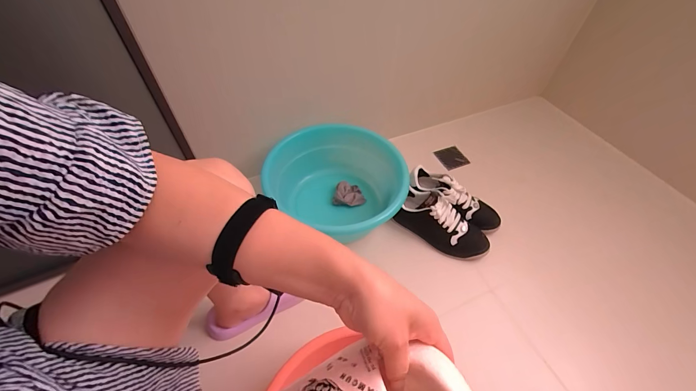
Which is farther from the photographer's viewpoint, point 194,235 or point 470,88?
point 470,88

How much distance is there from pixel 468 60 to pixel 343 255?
4.117ft

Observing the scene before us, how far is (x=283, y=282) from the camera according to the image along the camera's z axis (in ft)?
0.870

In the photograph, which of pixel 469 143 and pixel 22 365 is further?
pixel 469 143

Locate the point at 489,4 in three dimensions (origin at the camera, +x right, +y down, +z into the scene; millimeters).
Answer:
(478, -643, 1022)

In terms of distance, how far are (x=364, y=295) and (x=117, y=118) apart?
24.7 centimetres

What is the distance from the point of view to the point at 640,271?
33.41 inches

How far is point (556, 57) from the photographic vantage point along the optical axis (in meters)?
1.272

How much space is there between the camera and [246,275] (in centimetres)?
26.7

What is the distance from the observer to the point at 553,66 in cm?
130.3

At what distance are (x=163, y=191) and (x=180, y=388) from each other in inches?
11.97

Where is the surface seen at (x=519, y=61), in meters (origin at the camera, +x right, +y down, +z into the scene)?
(0.725, -0.569, 1.286)

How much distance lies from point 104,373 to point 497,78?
1551 millimetres

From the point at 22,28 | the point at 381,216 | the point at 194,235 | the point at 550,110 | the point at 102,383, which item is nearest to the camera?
the point at 194,235

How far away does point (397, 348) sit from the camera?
9.60 inches

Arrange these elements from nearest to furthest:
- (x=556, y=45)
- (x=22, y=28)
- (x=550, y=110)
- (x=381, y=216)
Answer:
(x=22, y=28) → (x=381, y=216) → (x=550, y=110) → (x=556, y=45)

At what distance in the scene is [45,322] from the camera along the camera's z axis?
31.6 centimetres

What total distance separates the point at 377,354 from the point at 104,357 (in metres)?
0.294

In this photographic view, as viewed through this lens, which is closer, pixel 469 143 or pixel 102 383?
pixel 102 383

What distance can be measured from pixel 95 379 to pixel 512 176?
1.179 m

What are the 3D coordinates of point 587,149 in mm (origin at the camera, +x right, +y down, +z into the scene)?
(787, -150, 997)

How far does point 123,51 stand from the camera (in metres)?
0.475

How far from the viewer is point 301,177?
93.0 centimetres
